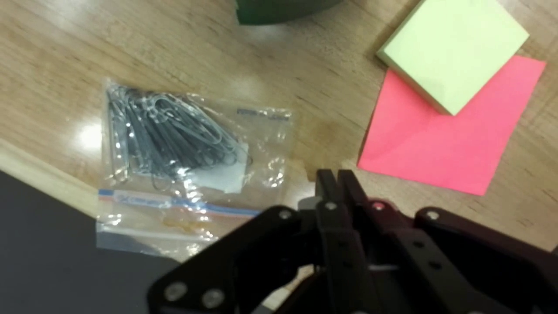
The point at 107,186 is 0.0 inches above the table.
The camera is 6.9 inches above the table.
